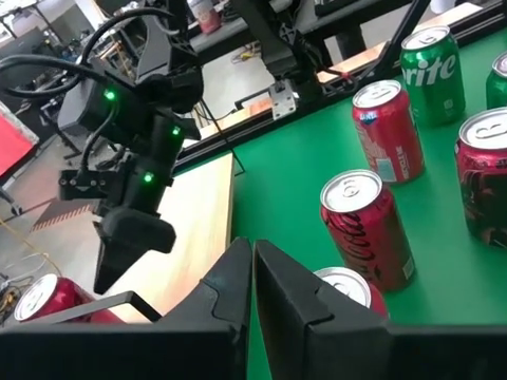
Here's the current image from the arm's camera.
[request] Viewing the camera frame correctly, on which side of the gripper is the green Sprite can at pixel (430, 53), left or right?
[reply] right
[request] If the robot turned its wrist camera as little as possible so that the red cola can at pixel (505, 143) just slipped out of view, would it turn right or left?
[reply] left
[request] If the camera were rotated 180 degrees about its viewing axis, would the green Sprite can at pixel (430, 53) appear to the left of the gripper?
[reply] yes
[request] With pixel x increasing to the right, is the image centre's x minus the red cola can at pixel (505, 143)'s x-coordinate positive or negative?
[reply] negative
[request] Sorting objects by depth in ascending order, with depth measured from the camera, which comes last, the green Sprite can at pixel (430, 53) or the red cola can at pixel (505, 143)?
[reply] the green Sprite can
